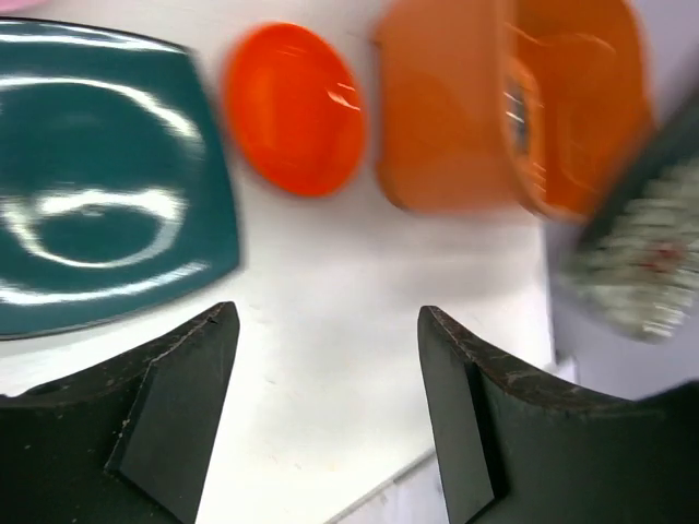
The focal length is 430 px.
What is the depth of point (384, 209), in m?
0.470
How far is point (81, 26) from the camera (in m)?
0.272
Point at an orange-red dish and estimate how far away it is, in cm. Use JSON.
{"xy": [296, 109], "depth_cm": 39.1}
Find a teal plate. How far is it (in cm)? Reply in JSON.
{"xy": [99, 209], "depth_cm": 27.9}
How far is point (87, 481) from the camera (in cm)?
6.6
